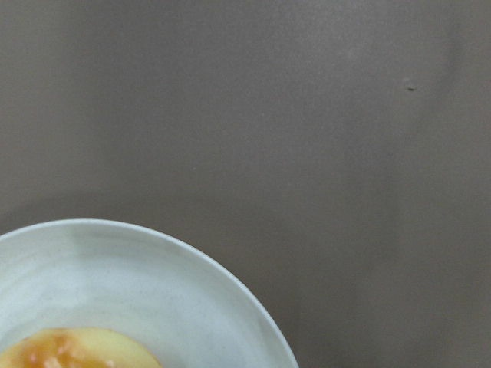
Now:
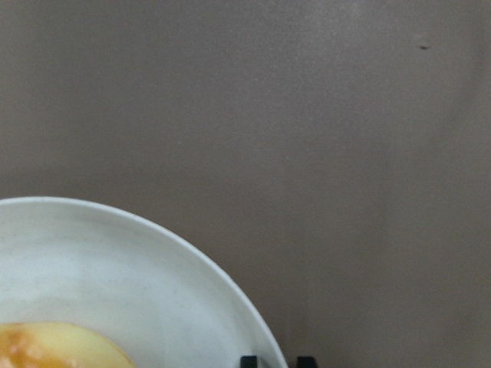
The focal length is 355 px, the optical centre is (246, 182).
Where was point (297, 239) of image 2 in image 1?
[296, 256]
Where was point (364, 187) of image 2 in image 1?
[357, 211]
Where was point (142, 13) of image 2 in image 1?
[164, 55]
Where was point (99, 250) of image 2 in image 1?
[122, 262]
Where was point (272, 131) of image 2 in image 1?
[276, 160]
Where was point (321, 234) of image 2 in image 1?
[318, 252]
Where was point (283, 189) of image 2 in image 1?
[284, 212]
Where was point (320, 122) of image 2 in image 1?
[318, 153]
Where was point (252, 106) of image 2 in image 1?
[259, 137]
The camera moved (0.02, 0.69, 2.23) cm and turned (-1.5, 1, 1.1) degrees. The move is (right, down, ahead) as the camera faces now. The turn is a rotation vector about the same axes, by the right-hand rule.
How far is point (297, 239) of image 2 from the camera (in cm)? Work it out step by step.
Same point in image 1: (296, 256)
Lens distortion: small
Corrected for the turn = (296, 256) rotated by (1.5, -1, -1.1) degrees = (291, 245)
Disparity in x = 291 - 297 = -6 px, too small to triangulate
Estimated depth: about 16.7 cm
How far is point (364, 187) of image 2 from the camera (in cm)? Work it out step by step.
Same point in image 1: (357, 211)
Lens distortion: small
Corrected for the turn = (357, 211) rotated by (1.5, -1, -1.1) degrees = (350, 199)
Disparity in x = 350 - 364 = -14 px
Pixels from centre = 350 - 246 = 104 px
Depth = (focal length * move right - pixels from centre * move ahead) / disparity = (355 * 0.02 - 104 * 2.23) / (-14) = (7.1 - 231.92) / (-14) = -224.82 / (-14) = 16.1 cm
